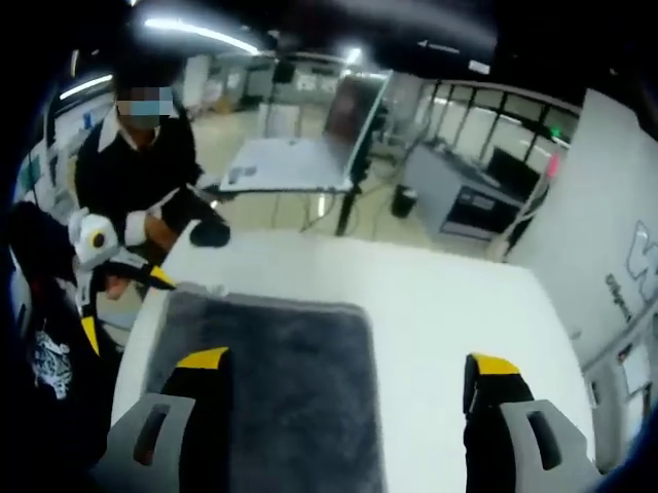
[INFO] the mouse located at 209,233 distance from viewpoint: 396 mm
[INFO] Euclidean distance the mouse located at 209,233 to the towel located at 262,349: 278 mm
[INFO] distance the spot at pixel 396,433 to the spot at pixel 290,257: 363 mm
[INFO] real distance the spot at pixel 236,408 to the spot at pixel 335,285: 269 mm
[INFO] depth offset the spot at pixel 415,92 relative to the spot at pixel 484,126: 1012 mm
